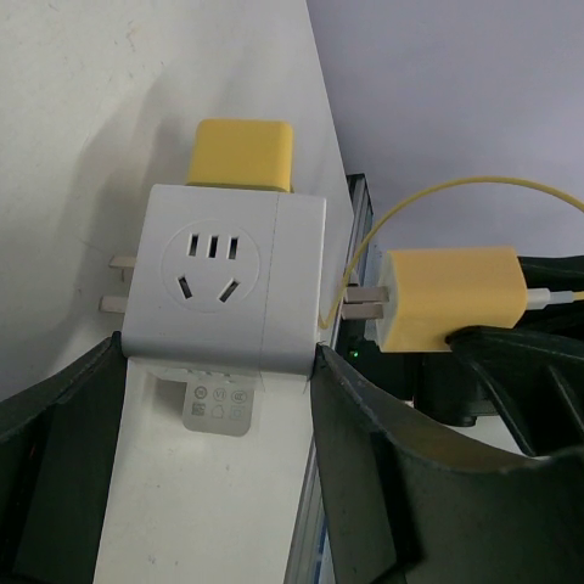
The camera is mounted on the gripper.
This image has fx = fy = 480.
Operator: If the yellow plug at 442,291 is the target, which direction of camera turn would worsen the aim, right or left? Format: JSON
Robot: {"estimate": "left"}
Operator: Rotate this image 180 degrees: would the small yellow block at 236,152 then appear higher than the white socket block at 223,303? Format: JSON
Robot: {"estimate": "no"}
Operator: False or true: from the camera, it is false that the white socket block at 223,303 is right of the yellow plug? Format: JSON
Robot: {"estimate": "true"}
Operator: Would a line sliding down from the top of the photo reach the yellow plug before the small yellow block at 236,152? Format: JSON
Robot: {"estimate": "no"}
